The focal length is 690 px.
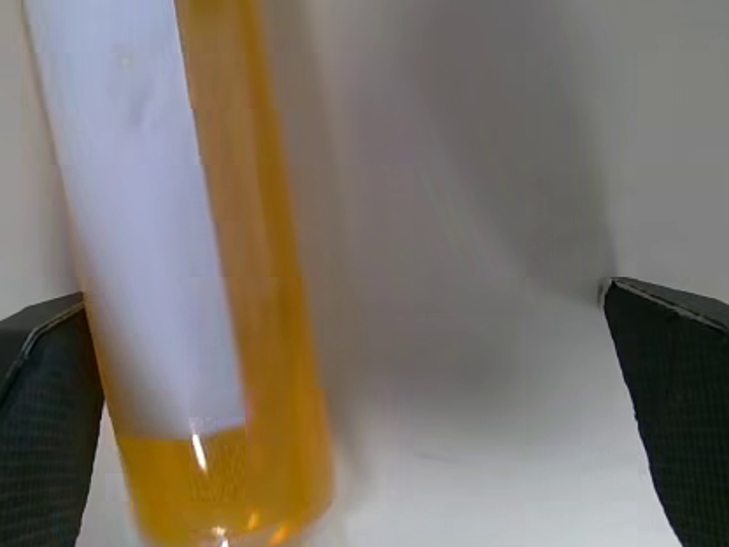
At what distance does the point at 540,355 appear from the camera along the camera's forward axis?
108mm

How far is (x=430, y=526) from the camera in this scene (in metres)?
0.11

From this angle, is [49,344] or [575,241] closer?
[49,344]

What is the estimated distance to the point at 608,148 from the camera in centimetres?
10.3

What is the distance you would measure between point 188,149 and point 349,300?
0.129 feet

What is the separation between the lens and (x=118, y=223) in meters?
0.07

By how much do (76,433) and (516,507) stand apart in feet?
0.23

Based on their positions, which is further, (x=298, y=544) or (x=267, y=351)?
(x=298, y=544)

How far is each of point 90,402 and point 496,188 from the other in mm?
63

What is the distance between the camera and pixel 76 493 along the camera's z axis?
80 mm

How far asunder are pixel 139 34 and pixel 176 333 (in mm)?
32

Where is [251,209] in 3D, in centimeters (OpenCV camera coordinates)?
(-1.3, -0.7, 7.8)

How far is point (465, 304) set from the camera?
106 mm

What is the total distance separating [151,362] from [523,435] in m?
0.06

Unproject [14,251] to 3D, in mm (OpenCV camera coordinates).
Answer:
(-52, -3, 98)

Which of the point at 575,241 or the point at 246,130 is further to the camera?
the point at 575,241

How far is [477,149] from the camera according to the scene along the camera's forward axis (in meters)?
0.10

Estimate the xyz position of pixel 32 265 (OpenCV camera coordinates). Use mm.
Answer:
(-49, -1, 99)

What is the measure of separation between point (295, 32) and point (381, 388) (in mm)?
54

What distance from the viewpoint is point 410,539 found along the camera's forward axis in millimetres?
114

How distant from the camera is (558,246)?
10.5cm
